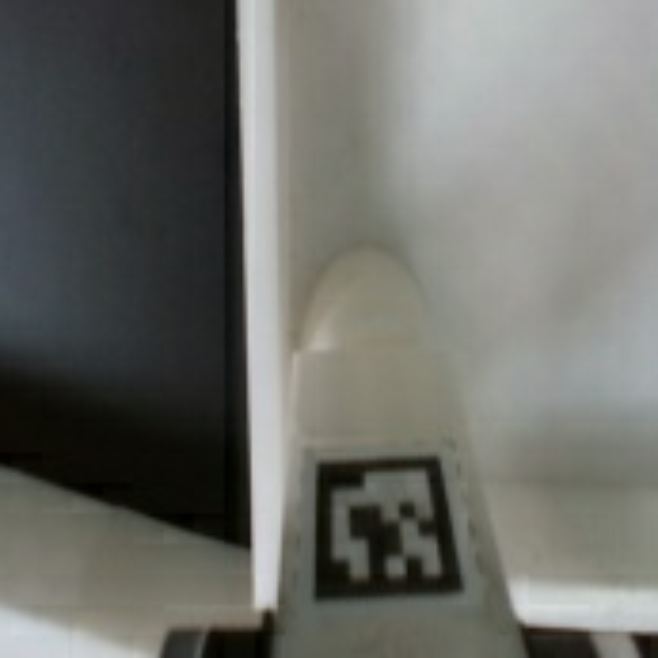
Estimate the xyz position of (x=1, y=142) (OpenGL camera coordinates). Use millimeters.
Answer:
(-76, 24, -144)

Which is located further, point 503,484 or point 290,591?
point 503,484

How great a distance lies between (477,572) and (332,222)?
79 mm

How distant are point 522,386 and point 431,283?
2.9 centimetres

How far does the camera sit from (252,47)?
0.109 metres

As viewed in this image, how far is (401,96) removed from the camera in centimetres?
13.7

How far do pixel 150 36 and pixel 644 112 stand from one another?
11.2 cm

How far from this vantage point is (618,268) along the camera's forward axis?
0.144m

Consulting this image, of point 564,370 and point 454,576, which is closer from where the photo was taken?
point 454,576

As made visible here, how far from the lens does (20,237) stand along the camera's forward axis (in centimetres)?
14.9

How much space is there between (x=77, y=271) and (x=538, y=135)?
11.2cm

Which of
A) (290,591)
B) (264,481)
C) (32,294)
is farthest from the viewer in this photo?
(32,294)

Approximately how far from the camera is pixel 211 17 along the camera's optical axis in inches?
5.36

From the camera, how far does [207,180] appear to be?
144 mm

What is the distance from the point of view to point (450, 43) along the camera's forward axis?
0.134m

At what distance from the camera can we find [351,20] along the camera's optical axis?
0.439 feet

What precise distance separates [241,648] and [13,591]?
0.291 feet

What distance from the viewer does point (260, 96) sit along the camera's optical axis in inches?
4.37

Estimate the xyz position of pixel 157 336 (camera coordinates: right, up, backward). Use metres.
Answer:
(-0.043, -0.001, -0.154)

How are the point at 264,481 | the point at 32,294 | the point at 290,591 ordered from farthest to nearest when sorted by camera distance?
the point at 32,294
the point at 264,481
the point at 290,591

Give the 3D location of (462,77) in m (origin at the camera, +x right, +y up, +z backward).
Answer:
(0.030, 0.032, -0.136)

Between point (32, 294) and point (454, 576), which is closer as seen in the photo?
point (454, 576)

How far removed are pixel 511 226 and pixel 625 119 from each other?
0.028 meters
